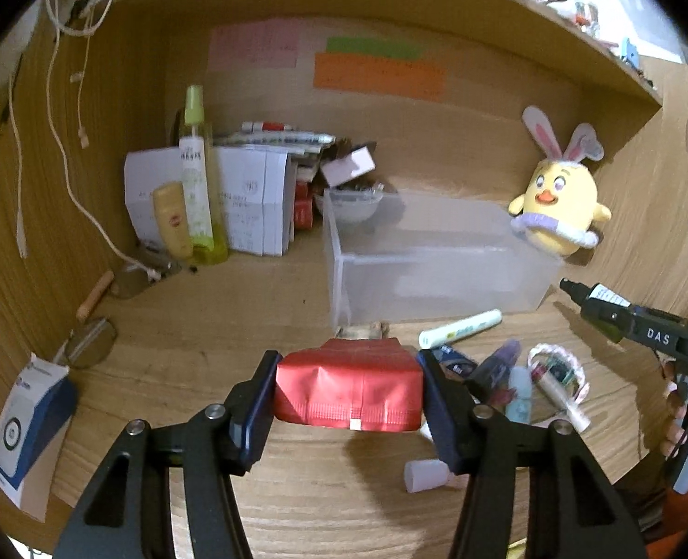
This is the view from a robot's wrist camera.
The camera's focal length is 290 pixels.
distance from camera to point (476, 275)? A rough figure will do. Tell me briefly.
About 24 centimeters from the camera.
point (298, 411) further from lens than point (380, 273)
No
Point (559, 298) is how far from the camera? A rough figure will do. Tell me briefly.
It's 32 centimeters away.
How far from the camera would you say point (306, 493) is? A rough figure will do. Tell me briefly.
Approximately 14 centimeters.
